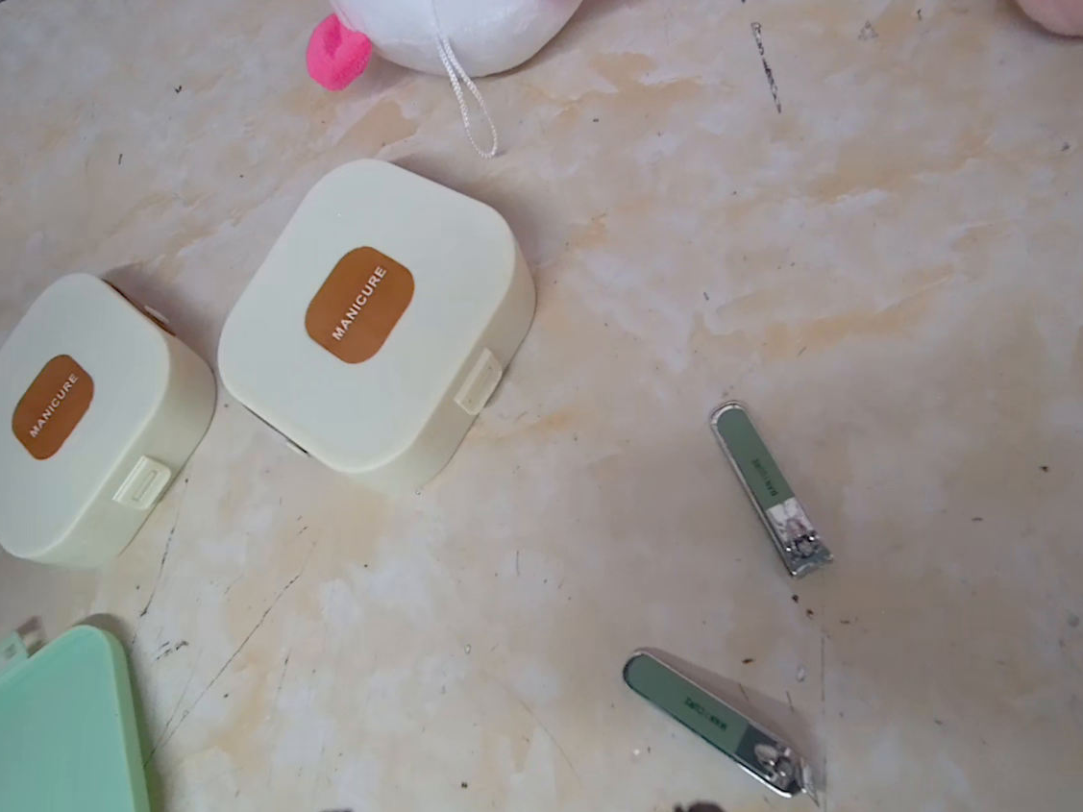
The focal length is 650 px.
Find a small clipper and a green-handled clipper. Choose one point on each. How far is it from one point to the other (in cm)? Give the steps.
Small clipper: pixel (806, 553), depth ≈ 19.4 cm
Green-handled clipper: pixel (710, 705), depth ≈ 19.6 cm
Offset across the image ≈ 5.2 cm
Depth offset = 19.6 - 19.4 = 0.2 cm
Total distance = √(offset across the image² + depth offset²) = √(5.2² + 0.2²) = 5.2 cm
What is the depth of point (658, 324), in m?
0.240
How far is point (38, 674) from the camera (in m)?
0.283
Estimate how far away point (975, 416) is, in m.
0.199
